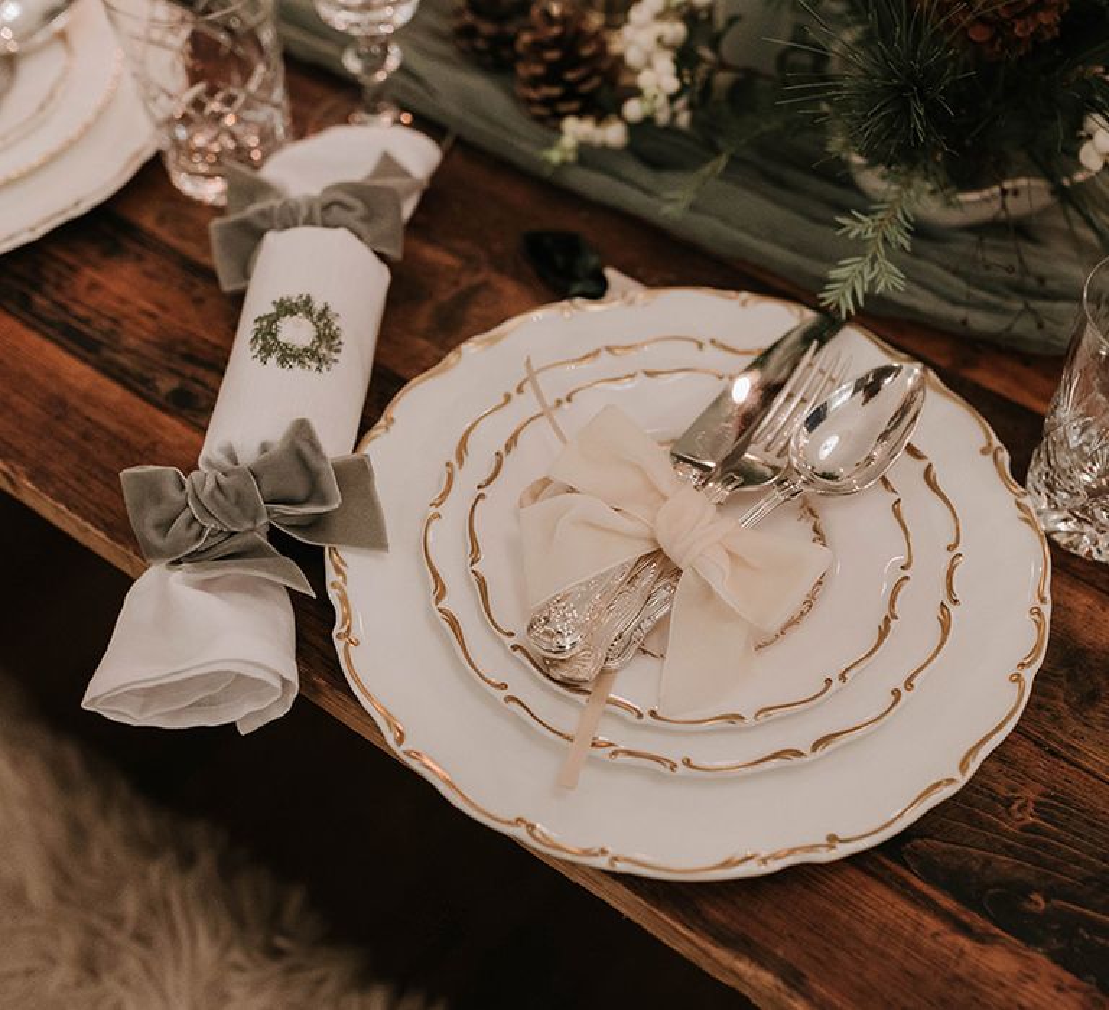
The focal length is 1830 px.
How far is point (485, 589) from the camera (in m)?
0.68
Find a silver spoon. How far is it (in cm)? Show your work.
Location: (810, 466)
Endpoints: (556, 677), (923, 371)
Apparent span = √((923 - 556)² + (677 - 371)²) = 478 px
True span ≈ 18.6 cm
Distance = focal length × true span / apparent span = 1830 × 18.6 / 478 = 71.2 cm
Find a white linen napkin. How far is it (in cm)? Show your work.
Location: (256, 407)
Endpoints: (174, 727), (373, 130)
Apparent span = √((373 - 174)² + (727 - 130)²) = 629 px
True span ≈ 23.8 cm
Distance = focal length × true span / apparent span = 1830 × 23.8 / 629 = 69.2 cm
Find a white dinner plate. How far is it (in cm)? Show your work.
Location: (630, 791)
Endpoints: (329, 583), (1028, 687)
Apparent span = √((1028 - 329)² + (687 - 583)²) = 707 px
True span ≈ 25.6 cm
Distance = focal length × true span / apparent span = 1830 × 25.6 / 707 = 66.3 cm
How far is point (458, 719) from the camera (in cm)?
65.8
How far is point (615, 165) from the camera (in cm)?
87.1
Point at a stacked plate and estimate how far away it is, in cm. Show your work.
Location: (815, 677)
Endpoints: (329, 556), (1028, 683)
Apparent span = √((1028 - 329)² + (683 - 556)²) = 710 px
True span ≈ 26.1 cm
Distance = focal length × true span / apparent span = 1830 × 26.1 / 710 = 67.3 cm
